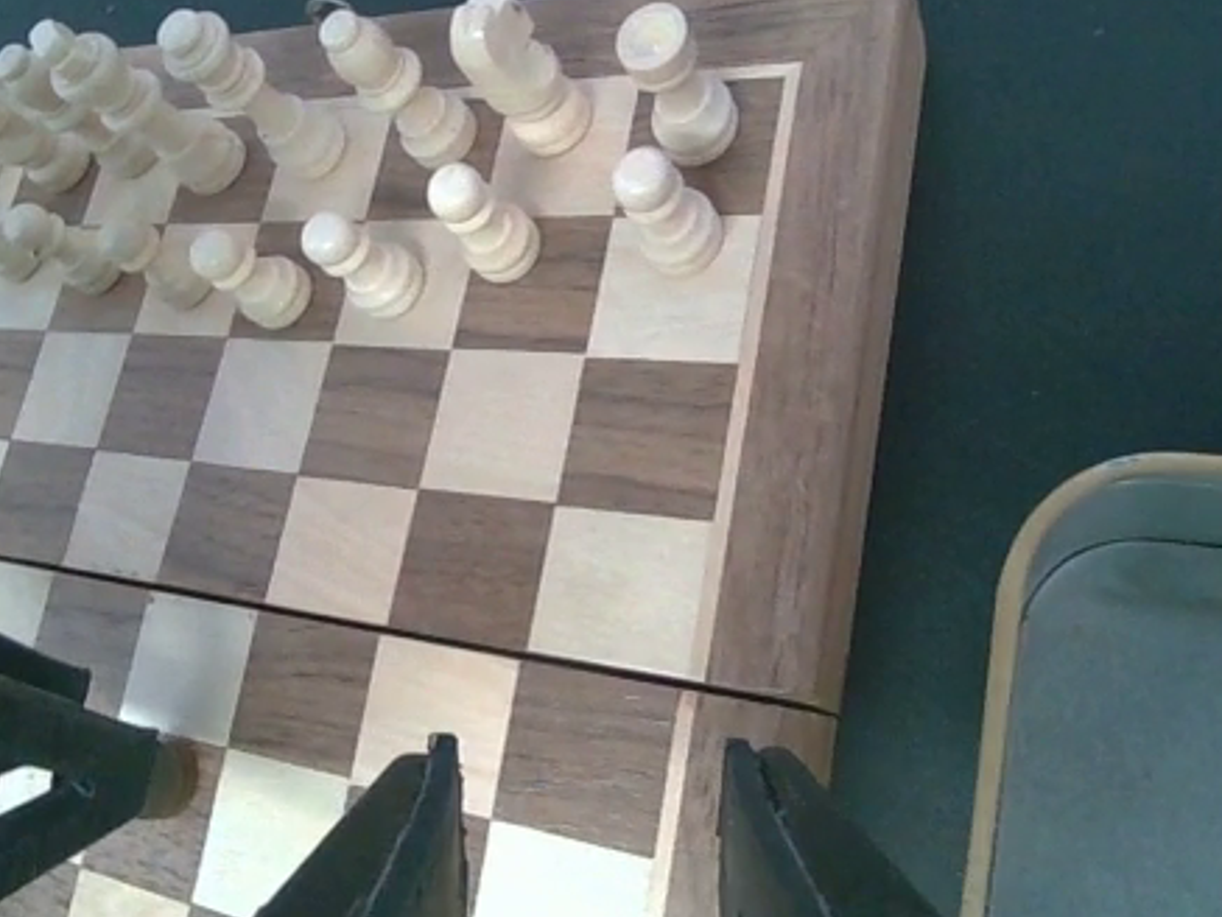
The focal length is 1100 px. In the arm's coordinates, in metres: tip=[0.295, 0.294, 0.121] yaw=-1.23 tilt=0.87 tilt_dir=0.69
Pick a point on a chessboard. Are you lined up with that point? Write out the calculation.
Chessboard: at (599, 459)
Spot straight below the gripper: (825, 818)
Offset right in the image ≈ -0.033 m
Offset up in the image ≈ 0.063 m
Image right, in the arm's axes = (cos(yaw), sin(yaw)) = (cos(-1.23), sin(-1.23)) = (0.334, -0.942)
Image up, in the arm's axes = (-sin(yaw), cos(yaw)) = (0.942, 0.334)
Move = offset right × image right + offset up × image up = -0.033 × (0.334, -0.942) + 0.063 × (0.942, 0.334) = (0.048, 0.052) m
New position = tip + move = (0.295, 0.294) + (0.048, 0.052) = (0.343, 0.346) m
Distance to move = √(0.048² + 0.052²) = 0.071 m
Lined up (within 0.02 m)? 0.071 ≥ 0.02, so no
